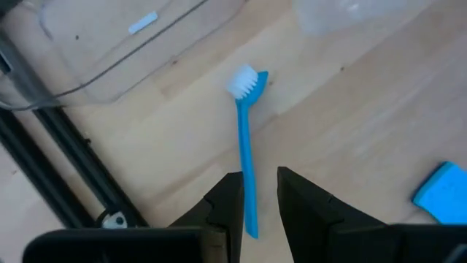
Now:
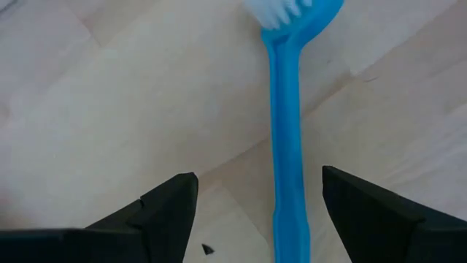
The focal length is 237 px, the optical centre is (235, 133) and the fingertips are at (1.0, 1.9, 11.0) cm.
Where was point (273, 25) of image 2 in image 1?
[240, 97]
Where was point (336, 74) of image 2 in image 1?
[270, 115]
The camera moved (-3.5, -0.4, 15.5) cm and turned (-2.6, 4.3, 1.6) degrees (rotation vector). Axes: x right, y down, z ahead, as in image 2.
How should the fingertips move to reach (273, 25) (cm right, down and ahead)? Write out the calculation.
Same point in image 1: (240, 97)
Lens distortion: small
Corrected for the turn = (240, 97) rotated by (2.6, -4.3, -1.6) degrees = (221, 86)
Parallax in y = 86 − 25 = 61 px
Pixels from centre = 86 − 133 = -47 px
Depth = (focal length × move down − pixels from centre × move ahead) / parallax = (237 × (-0.4) − (-47) × 15.5) / 61 = (-94.8 − (-728.5)) / 61 = 633.7 / 61 = 10.4 cm
Right of the camera = (x − centre x) × depth / focal length = (273 − 235) × 10.4 / 237 = 1.7 cm
Down from the camera = (y − centre y) × depth / focal length = (25 − 133) × 10.4 / 237 = -4.7 cm
Offset = (right, down, depth) − fingertips = (1.7, -4.7, 10.4) − (1.0, 1.9, 11.0) = (0.7, -6.6, -0.6) cm
Is that point where the fingertips would close? no
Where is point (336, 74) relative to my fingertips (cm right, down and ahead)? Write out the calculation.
Same point in image 1: (270, 115)
Lens distortion: small
Corrected for the turn = (270, 115) rotated by (2.6, -4.3, -1.6) degrees = (251, 104)
Parallax in x = 251 − 336 = -85 px
Pixels from centre = 251 − 235 = 16 px
Depth = (focal length × move right − pixels from centre × move ahead) / parallax = (237 × (-3.5) − 16 × 15.5) / (-85) = (-829.5 − 248) / (-85) = -1077.5 / (-85) = 12.7 cm
Right of the camera = (x − centre x) × depth / focal length = (336 − 235) × 12.7 / 237 = 5.4 cm
Down from the camera = (y − centre y) × depth / focal length = (74 − 133) × 12.7 / 237 = -3.2 cm
Offset = (right, down, depth) − fingertips = (5.4, -3.2, 12.7) − (1.0, 1.9, 11.0) = (4.4, -5.1, 1.7) cm
Is that point where the fingertips would close? no
